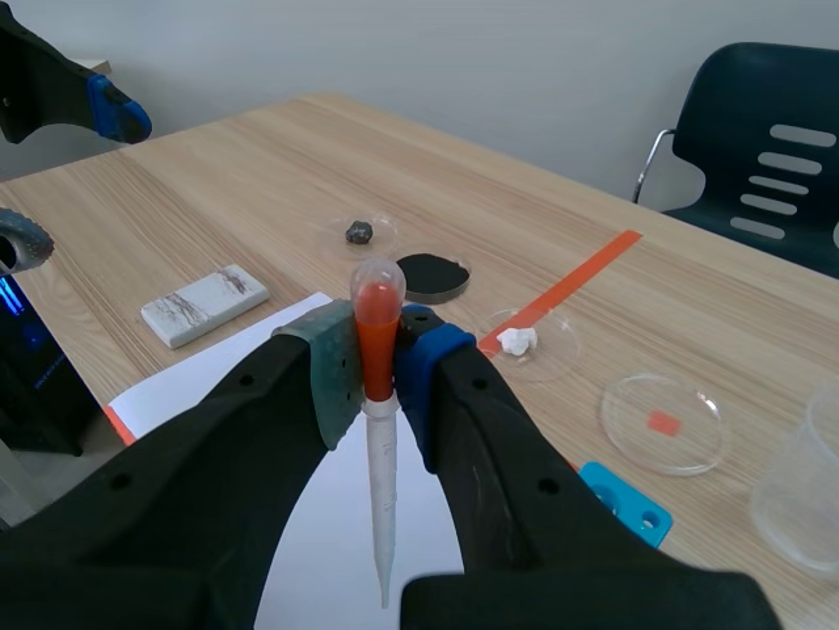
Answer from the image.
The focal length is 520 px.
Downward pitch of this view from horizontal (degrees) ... 41 deg
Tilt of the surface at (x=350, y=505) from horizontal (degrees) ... 0 deg
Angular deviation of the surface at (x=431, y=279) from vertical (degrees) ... 88 deg
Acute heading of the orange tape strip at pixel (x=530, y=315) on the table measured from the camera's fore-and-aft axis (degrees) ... 46 deg
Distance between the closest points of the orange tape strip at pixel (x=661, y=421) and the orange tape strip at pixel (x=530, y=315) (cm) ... 12.9 cm
